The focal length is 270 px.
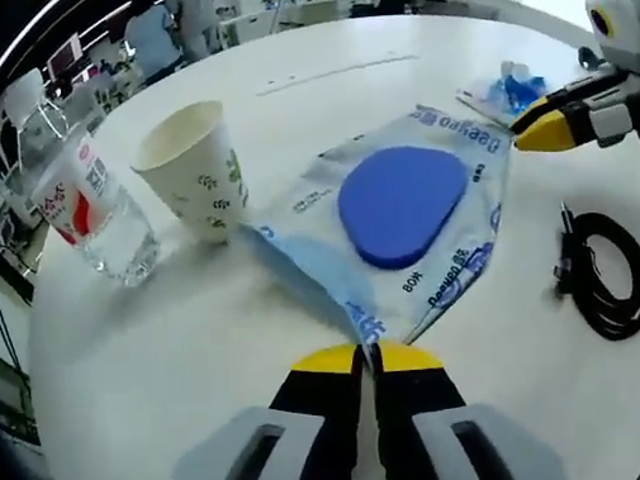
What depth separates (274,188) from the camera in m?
0.210

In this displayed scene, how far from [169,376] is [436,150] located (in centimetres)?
24.9

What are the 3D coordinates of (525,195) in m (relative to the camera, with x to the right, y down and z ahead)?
(0.160, -0.034, 0.164)

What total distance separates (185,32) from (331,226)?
262.6 cm

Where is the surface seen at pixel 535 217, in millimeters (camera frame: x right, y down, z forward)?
(157, -16, 151)

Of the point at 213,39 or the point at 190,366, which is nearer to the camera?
the point at 190,366

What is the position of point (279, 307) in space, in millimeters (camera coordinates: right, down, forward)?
(-24, 38, 149)

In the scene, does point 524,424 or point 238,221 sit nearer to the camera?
point 524,424

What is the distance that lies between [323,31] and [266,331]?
816mm

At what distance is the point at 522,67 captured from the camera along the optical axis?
22.7 centimetres

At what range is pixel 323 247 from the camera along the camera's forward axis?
163mm

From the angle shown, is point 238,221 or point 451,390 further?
point 238,221

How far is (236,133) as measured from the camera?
0.280m

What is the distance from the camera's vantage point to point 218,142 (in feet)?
0.442

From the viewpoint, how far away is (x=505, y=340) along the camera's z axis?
4.40 inches

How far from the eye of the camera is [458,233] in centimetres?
15.0

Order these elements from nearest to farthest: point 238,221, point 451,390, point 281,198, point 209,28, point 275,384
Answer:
point 451,390 → point 275,384 → point 238,221 → point 281,198 → point 209,28

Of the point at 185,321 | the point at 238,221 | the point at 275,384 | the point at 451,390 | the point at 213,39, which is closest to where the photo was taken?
the point at 451,390

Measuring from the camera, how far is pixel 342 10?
2157 mm

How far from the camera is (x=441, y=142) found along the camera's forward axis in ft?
0.666

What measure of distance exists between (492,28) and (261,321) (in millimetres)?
1259

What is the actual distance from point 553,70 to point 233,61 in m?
0.794

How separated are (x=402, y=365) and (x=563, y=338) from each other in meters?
0.112
